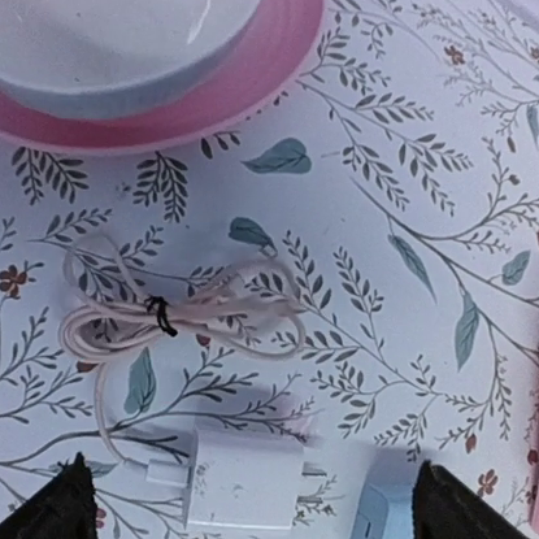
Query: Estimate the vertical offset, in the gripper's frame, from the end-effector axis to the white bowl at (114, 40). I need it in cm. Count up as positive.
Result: 10.4
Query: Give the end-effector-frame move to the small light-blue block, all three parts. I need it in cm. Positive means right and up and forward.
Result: 5.6, -8.3, 3.9
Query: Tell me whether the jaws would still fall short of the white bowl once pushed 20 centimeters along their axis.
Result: No.
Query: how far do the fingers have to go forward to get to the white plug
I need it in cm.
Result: 4.2
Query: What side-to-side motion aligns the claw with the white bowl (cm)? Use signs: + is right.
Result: -6.2
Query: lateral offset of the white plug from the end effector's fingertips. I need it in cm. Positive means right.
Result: -0.4
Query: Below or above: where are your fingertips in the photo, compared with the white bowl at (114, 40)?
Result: Below.
